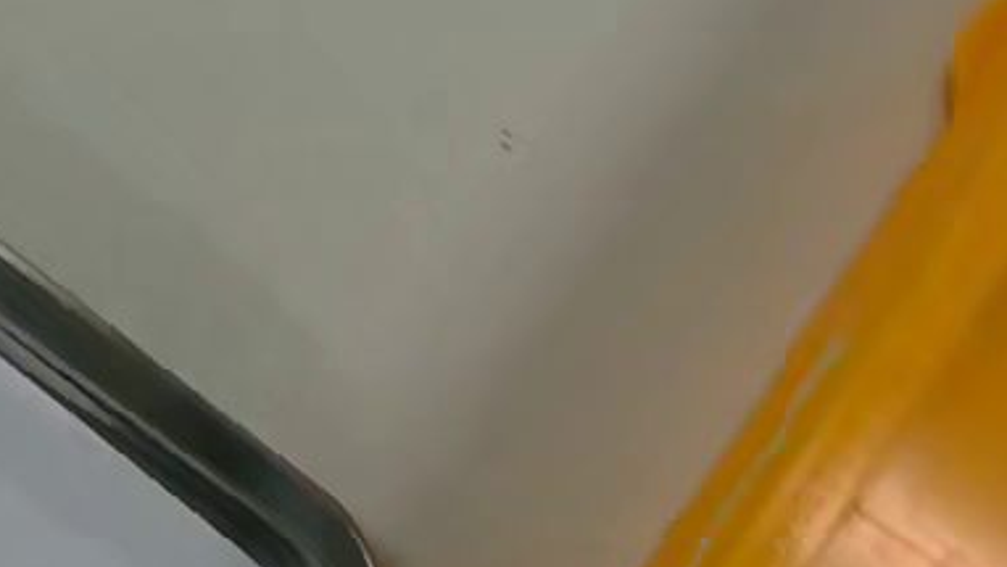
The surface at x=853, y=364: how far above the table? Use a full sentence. The surface at x=853, y=364 is 62 mm above the table.
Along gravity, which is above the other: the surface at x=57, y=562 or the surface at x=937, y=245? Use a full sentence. The one that's higher is the surface at x=937, y=245.
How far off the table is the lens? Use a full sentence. The lens's height over the table is 258 mm.
